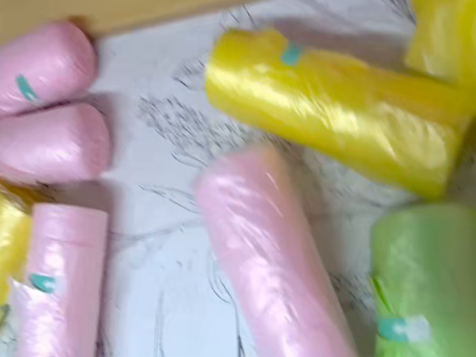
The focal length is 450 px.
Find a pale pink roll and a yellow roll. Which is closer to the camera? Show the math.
Pale pink roll: at (257, 225), depth ≈ 24.0 cm
Yellow roll: at (378, 118), depth ≈ 21.4 cm
Compare the depths: 21.4 < 24.0
Closer to the camera: yellow roll
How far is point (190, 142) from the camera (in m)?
0.315
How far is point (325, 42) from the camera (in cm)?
27.9
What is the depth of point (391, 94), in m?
0.213
